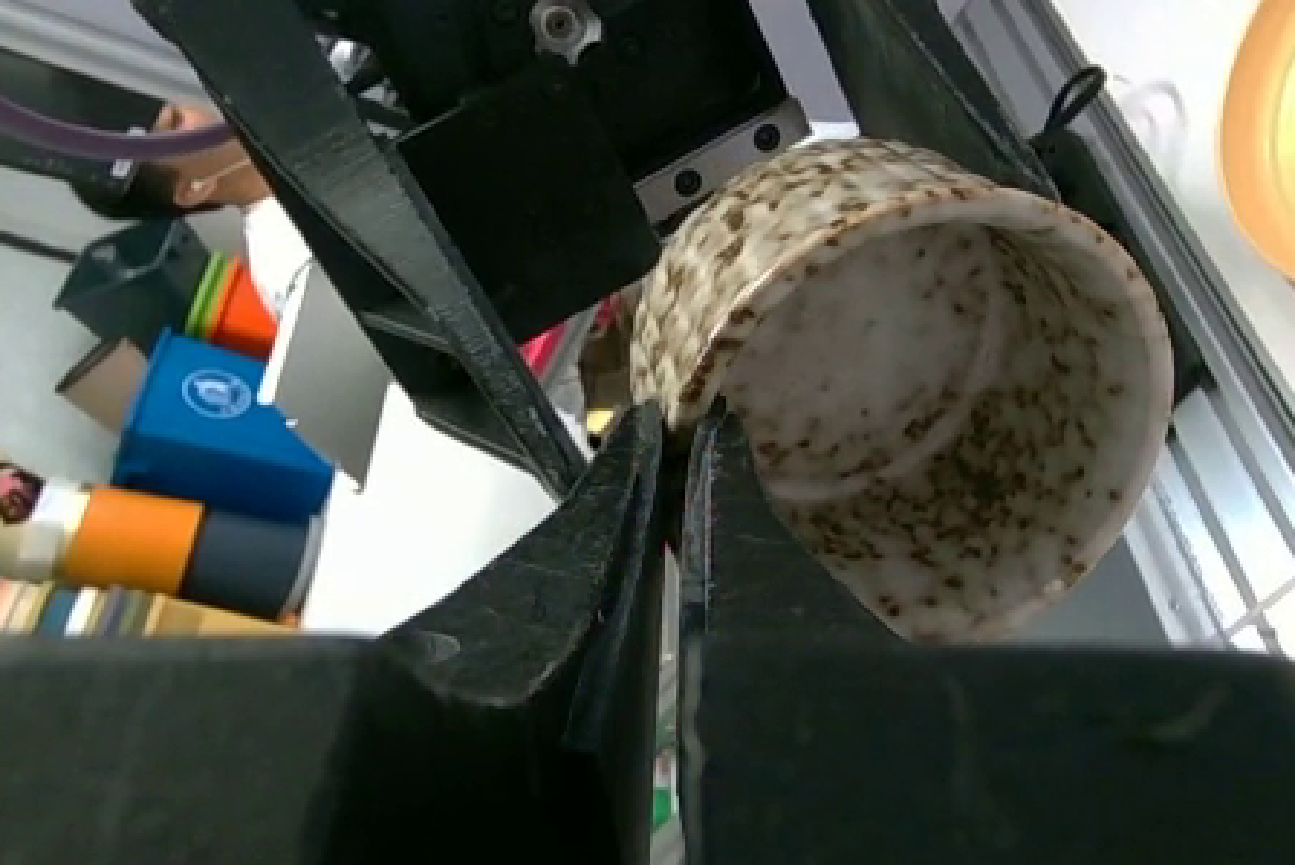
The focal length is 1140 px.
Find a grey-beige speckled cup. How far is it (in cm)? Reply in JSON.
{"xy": [938, 351], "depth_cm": 18.4}
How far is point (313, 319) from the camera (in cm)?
96.5
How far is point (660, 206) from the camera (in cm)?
23.6
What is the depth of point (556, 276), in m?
0.228
